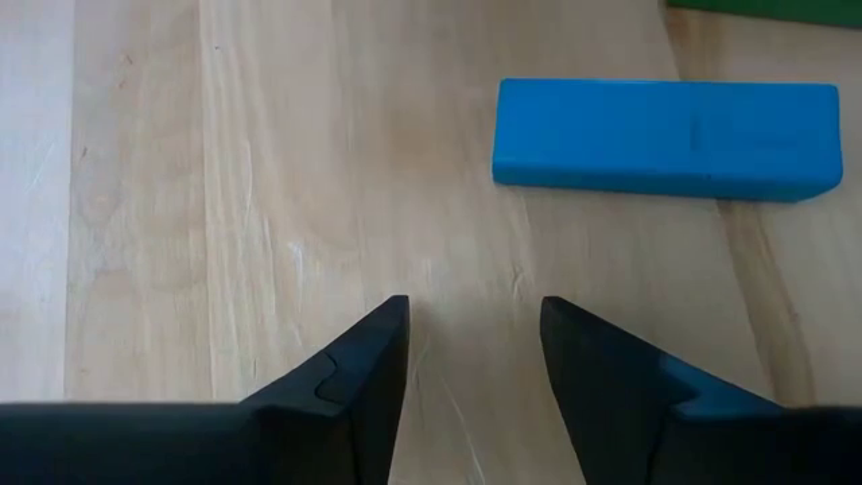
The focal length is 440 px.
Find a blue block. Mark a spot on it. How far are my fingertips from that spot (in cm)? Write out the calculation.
Where the fingertips would meet: pixel (474, 323), depth ≈ 11.0 cm
Blue block: pixel (725, 140), depth ≈ 9.8 cm
Forward = object depth - fingertip depth = 9.8 - 11.0 = -1.2 cm
Right of the fingertips ≈ 5.6 cm
Down from the fingertips ≈ -4.3 cm
Straight-line distance = √(forward² + right² + down²) = √((-1.2)² + 5.6² + (-4.3)²) = 7.2 cm
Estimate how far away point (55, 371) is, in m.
0.128
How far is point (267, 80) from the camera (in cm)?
13.6
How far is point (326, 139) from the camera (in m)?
0.129
